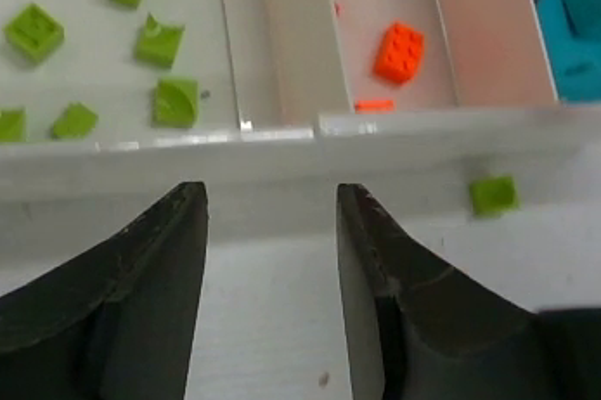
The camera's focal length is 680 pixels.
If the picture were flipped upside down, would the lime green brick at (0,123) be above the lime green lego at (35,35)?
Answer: yes
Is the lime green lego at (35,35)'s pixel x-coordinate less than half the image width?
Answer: yes
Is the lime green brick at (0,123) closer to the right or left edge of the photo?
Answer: left
